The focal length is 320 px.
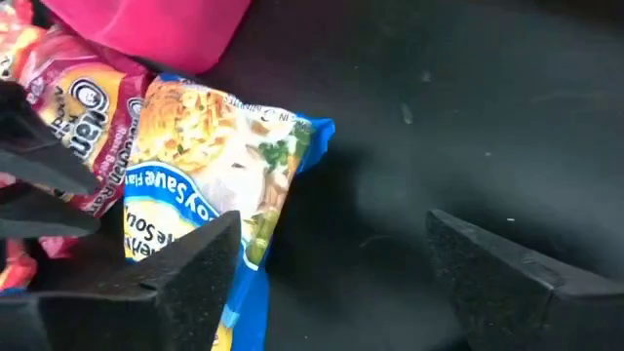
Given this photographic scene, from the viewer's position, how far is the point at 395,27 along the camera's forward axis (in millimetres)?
161

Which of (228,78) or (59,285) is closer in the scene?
(228,78)

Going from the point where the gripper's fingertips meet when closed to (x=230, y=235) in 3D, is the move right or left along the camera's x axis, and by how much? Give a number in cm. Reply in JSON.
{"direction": "left", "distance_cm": 3.4}

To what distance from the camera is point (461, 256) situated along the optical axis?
87 mm

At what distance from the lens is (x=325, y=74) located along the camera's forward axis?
0.578 feet

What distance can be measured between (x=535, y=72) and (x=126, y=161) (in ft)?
0.763

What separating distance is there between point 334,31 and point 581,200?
138 millimetres

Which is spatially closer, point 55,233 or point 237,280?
point 237,280

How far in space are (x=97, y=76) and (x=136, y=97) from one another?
0.095 feet

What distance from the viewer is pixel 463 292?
0.086 meters

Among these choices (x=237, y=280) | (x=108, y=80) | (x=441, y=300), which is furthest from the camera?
(x=108, y=80)

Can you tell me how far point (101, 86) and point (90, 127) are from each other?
2.7cm

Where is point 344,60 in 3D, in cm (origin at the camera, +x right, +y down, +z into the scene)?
(1.9, -6.1, 17.2)

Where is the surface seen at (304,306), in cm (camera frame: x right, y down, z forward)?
(-0.3, 7.0, 16.9)

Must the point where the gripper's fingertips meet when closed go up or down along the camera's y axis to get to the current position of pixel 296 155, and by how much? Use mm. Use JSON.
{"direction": "up", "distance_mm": 26}

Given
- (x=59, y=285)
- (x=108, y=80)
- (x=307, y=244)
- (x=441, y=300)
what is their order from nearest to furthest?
(x=441, y=300), (x=307, y=244), (x=108, y=80), (x=59, y=285)

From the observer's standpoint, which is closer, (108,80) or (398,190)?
(398,190)

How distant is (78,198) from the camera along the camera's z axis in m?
0.200

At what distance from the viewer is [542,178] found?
130 mm

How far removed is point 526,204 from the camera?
0.132m

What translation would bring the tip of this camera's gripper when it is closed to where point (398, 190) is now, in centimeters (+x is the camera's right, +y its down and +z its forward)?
(3.2, -1.1, 4.5)

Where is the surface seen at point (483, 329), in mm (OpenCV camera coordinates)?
(43, 38, 79)

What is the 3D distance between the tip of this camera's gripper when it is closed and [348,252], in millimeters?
57

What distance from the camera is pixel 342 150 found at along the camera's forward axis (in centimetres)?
16.8

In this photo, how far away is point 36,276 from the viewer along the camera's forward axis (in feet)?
0.861

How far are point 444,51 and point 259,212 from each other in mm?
114

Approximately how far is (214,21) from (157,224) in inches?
4.57
